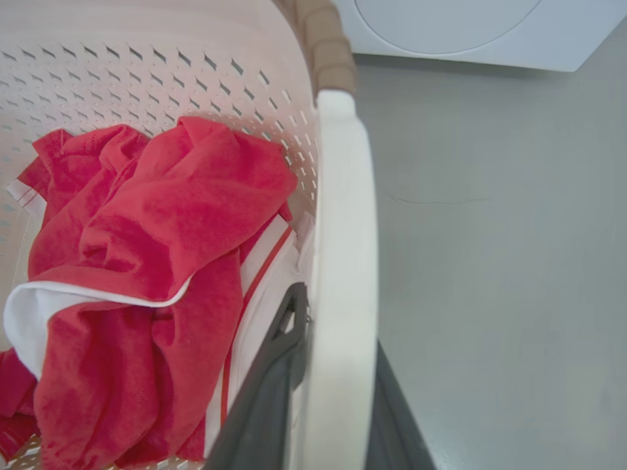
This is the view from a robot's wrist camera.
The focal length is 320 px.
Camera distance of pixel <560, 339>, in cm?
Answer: 18.4 cm
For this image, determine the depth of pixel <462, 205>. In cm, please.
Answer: 20.1 cm
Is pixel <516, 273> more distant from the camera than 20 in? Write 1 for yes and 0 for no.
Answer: 0
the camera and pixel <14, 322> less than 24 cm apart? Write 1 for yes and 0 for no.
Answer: 1
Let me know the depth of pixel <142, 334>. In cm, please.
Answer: 14.0 cm
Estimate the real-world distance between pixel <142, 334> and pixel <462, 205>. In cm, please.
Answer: 19.1 cm
